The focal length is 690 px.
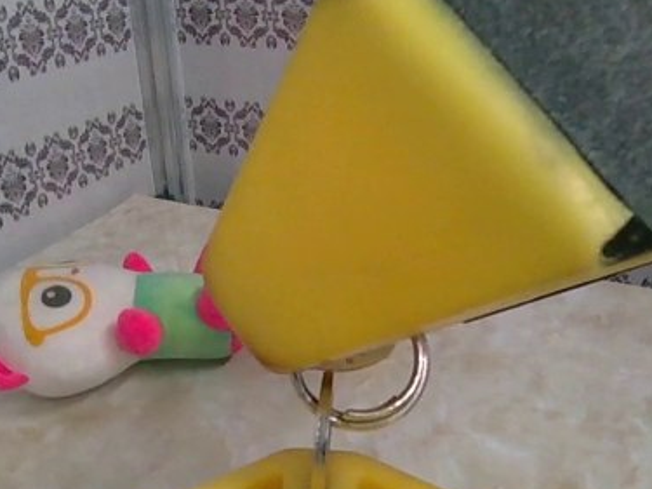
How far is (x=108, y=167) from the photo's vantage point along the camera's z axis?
78.8 cm

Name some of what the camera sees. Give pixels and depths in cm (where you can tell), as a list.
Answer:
- plush toy (75, 324): 45.0 cm
- key (322, 446)

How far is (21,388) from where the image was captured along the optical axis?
0.45 metres

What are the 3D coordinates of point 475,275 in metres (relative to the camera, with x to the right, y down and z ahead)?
(0.012, 0.003, 0.056)

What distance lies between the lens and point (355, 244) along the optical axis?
6.1cm

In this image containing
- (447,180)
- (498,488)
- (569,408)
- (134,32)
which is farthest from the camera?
(134,32)

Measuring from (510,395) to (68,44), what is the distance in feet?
1.81

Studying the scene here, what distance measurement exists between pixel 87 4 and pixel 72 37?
0.139 feet

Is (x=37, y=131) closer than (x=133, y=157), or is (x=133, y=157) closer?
(x=37, y=131)

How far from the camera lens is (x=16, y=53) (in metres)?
0.65

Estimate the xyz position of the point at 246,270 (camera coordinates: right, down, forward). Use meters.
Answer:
(-0.008, 0.003, 0.069)

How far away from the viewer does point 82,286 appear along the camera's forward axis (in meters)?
0.47

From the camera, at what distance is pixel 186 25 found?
790 mm

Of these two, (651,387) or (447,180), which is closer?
(447,180)

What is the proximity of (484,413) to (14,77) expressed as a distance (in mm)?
528

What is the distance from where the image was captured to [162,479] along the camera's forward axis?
417 millimetres

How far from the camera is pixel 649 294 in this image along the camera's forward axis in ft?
1.96

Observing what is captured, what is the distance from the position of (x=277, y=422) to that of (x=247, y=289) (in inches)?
16.10
